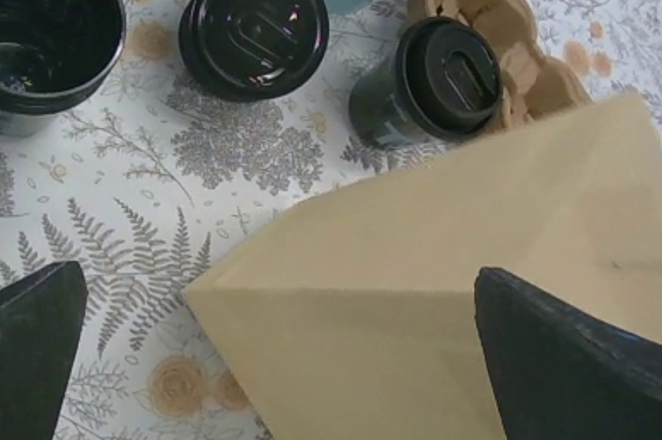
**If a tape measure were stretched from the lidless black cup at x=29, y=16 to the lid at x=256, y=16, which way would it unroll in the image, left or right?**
Right

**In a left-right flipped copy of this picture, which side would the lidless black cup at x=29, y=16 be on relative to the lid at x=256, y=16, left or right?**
Right

